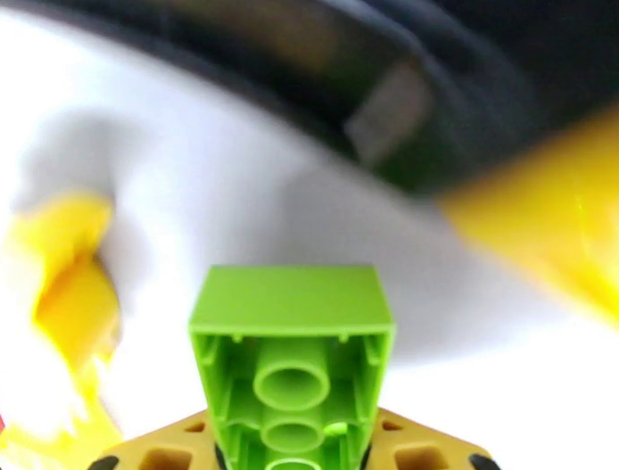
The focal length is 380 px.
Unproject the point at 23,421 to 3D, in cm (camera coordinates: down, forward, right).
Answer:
(6.2, 8.3, -9.5)

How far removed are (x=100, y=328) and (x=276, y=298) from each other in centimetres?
6.1

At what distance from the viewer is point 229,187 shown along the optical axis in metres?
0.083

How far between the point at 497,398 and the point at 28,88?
177 millimetres

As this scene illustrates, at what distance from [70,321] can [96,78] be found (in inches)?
2.29

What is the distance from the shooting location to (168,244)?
3.53 inches

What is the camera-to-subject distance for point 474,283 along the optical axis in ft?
0.302

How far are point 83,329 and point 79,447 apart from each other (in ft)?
0.203

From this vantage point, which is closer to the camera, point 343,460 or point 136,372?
point 343,460

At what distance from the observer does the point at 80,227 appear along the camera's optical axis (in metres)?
0.074

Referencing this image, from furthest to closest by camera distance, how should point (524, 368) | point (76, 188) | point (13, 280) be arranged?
point (524, 368)
point (76, 188)
point (13, 280)

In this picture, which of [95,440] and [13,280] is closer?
[13,280]

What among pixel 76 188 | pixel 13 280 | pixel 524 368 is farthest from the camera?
pixel 524 368

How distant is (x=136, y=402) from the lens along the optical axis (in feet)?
0.389

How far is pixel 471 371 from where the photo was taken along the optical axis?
10.6cm

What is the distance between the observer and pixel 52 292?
0.238ft

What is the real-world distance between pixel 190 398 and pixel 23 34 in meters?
0.125

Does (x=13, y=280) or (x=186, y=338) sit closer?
(x=13, y=280)

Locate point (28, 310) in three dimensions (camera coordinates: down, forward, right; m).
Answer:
(0.016, 0.062, -0.060)

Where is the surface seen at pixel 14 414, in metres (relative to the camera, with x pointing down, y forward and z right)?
(0.060, 0.082, -0.098)

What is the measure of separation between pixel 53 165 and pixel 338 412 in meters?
0.091

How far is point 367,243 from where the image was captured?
8.8 cm

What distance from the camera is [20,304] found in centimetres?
6.1
